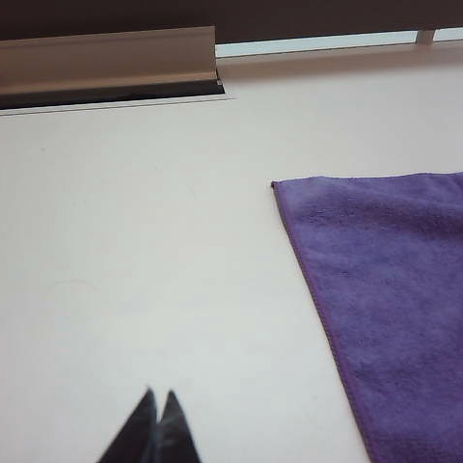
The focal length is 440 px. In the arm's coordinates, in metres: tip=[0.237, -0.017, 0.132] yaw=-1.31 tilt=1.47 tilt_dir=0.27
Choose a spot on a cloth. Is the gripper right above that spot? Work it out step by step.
Cloth: pixel (400, 253)
Going straight down, the gripper lands: below the picture
Gap right in the picture ≈ 0.126 m
Gap up in the picture ≈ 0.167 m
Picture right, in the arm's axes = (cos(yaw), sin(yaw)) = (cos(-1.31), sin(-1.31)) = (0.258, -0.966)
Picture up, in the arm's axes = (-sin(yaw), cos(yaw)) = (0.966, 0.258)
Move = gap right × picture right + gap up × picture up = 0.126 × (0.258, -0.966) + 0.167 × (0.966, 0.258) = (0.194, -0.079) m
Target = tip + move = (0.237, -0.017) + (0.194, -0.079) = (0.431, -0.096) m
Distance to move = √(0.194² + (-0.079)²) = 0.209 m
Lined up (within 0.02 m)? 0.209 ≥ 0.02, so no
